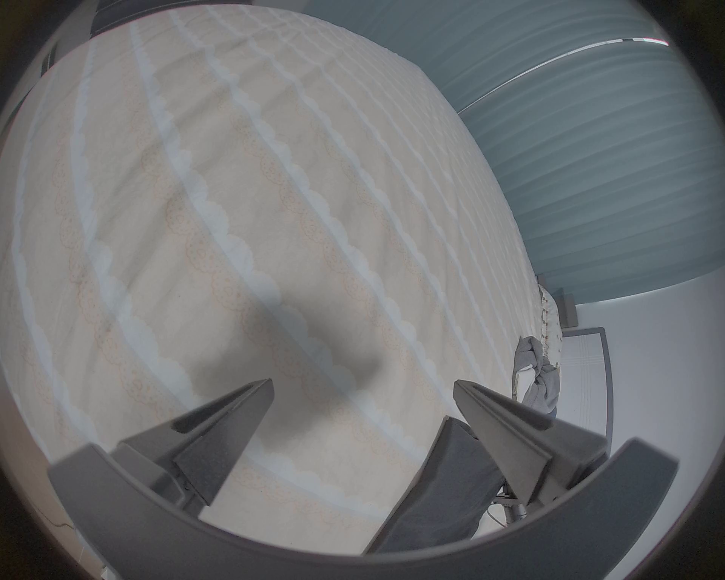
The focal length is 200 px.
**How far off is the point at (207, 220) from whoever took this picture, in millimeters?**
It's 100 mm away.

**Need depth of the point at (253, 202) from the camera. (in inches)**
Depth: 4.7 in.

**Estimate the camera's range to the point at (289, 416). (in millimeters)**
Close to 111 mm.

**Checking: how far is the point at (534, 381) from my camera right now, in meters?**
Maybe 0.372 m.

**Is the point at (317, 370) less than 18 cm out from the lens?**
Yep

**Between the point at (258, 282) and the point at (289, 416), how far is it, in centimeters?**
Approximately 9.0 cm.

